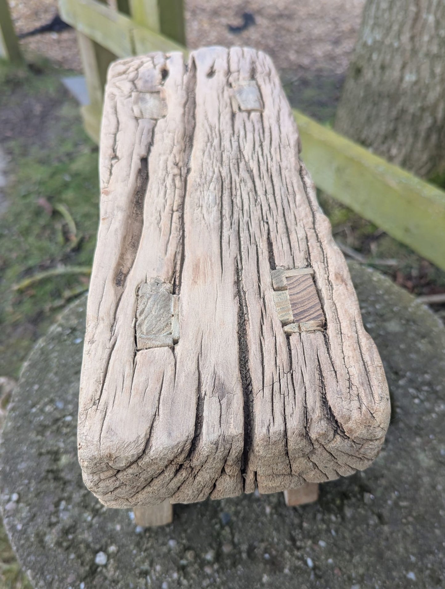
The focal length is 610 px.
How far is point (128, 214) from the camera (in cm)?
43.5
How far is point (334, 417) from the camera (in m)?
0.345
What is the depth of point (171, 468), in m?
0.345
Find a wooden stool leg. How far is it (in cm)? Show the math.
Pixel: (154, 514)
Opposite edges: (134, 519), (172, 510)
Size in the image = √((172 - 134)² + (519 - 510)²) = 39 px
Real size ≈ 2.8 cm
Depth = focal length · real size / size in the image = 610 · 2.8 / 39 = 43.8 cm
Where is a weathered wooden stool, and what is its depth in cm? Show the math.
Pixel: (216, 298)
Opposite edges: (191, 54), (237, 492)
Size in the image = √((237 - 191)² + (492 - 54)²) = 440 px
Real size ≈ 27.9 cm
Depth = focal length · real size / size in the image = 610 · 27.9 / 440 = 38.7 cm
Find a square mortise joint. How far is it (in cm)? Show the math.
Pixel: (157, 316)
Opposite edges: (156, 280), (156, 347)
Size in the image = 347 - 280 = 67 px
Real size ≈ 4.2 cm
Depth = focal length · real size / size in the image = 610 · 4.2 / 67 = 38.2 cm
